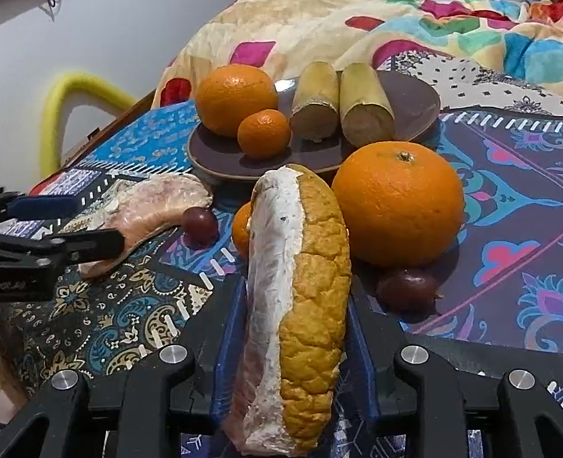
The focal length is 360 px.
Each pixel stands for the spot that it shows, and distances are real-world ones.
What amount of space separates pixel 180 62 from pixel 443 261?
2.494ft

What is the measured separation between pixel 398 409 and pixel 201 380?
41mm

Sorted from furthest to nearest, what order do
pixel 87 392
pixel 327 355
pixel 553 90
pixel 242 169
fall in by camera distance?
pixel 553 90
pixel 242 169
pixel 327 355
pixel 87 392

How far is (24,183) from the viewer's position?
104.3 cm

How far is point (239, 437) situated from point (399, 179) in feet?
0.36

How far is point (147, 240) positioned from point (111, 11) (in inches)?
58.48

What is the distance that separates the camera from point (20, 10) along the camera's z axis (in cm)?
84.8

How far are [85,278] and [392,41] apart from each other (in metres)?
0.47

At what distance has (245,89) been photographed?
9.93 inches

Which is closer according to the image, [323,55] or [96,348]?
[96,348]

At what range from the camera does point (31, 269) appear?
0.13 meters

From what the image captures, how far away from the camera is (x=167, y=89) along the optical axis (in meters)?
0.74

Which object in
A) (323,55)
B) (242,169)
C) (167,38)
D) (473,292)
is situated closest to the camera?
(473,292)

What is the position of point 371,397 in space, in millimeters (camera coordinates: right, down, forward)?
(18, 35, 67)

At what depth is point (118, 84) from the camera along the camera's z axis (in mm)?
1337

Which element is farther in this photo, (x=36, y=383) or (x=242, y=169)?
(x=242, y=169)

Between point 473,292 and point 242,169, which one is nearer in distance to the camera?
point 473,292

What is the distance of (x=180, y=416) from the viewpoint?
65 millimetres

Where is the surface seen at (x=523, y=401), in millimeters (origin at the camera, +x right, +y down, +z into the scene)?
(49, 37, 56)

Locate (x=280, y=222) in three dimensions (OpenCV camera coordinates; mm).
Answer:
(0, -2, 113)

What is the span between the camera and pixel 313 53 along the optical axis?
55.1 centimetres

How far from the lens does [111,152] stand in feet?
1.20

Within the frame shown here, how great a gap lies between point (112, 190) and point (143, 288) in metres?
0.14
